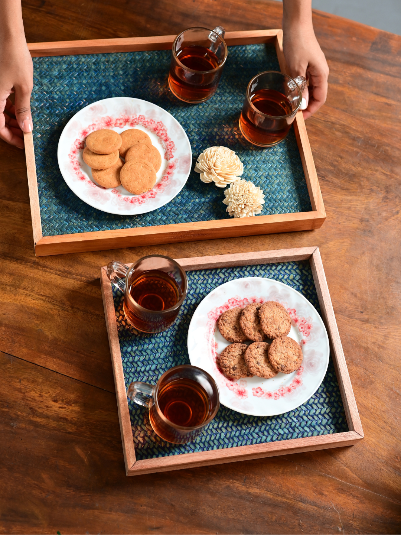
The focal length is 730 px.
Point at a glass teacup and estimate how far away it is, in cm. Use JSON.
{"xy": [178, 402], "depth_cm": 92.9}
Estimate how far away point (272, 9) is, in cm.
117.2
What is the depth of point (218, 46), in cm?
106.0
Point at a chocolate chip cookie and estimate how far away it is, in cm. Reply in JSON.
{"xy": [234, 362], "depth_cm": 95.6}
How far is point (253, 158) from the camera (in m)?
1.07
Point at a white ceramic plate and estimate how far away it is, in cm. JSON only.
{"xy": [255, 385], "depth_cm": 95.7}
